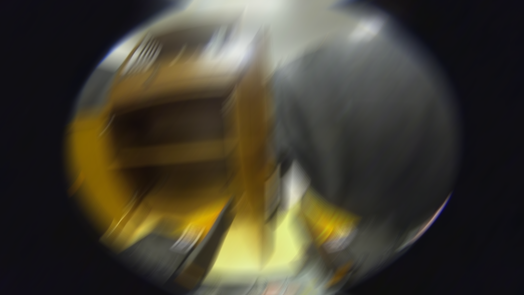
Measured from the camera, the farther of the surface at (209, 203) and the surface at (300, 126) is the surface at (300, 126).
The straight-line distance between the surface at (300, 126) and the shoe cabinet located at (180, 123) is 37in.
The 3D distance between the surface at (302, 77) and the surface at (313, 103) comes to 13in.
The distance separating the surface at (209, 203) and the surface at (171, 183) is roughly 12in.
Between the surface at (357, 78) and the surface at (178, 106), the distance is 41in.
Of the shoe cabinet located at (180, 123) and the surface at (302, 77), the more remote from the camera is the surface at (302, 77).
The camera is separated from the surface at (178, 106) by 20in.
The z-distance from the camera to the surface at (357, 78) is 21in.
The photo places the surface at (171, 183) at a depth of 23in.
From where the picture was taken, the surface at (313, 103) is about 37in away.
